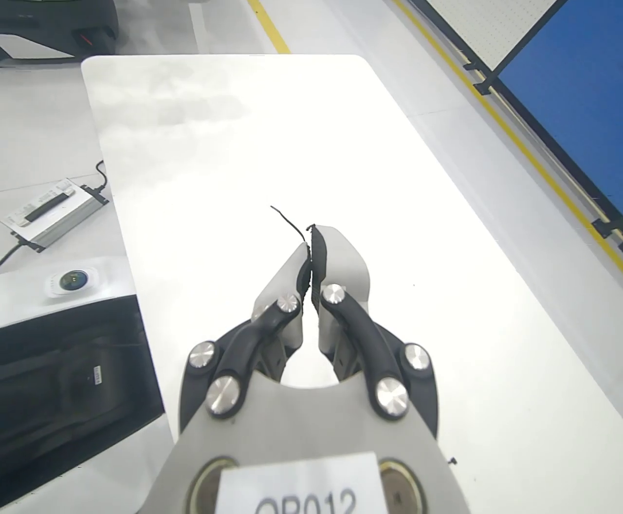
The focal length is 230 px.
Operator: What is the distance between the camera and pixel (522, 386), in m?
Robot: ~0.337m
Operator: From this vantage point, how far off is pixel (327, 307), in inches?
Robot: ~3.3in
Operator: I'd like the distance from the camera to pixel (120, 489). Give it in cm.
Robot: ~60.4cm
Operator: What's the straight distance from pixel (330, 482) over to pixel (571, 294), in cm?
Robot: ~190.7cm
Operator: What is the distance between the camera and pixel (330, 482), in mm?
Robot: ~45mm
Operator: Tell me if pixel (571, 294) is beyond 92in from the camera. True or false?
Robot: false
